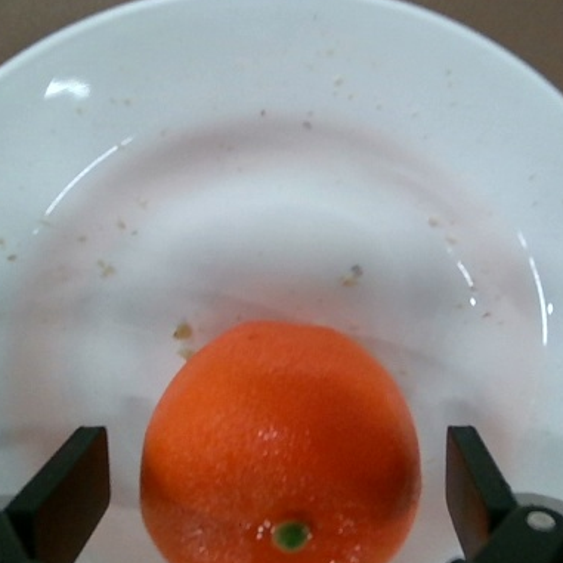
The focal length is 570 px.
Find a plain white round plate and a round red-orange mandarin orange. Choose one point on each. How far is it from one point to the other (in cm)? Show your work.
Plain white round plate: pixel (15, 231), depth: about 15.5 cm
Round red-orange mandarin orange: pixel (281, 445), depth: about 12.4 cm
Offset across the image: about 8.7 cm
Depth offset = 15.5 - 12.4 = 3.1 cm
Distance = sqrt(offset across the image^2 + depth offset^2) = sqrt(8.7^2 + 3.1^2) = 9.2 cm
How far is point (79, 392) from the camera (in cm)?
17.6
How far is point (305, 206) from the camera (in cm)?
17.1
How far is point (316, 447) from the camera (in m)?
0.12
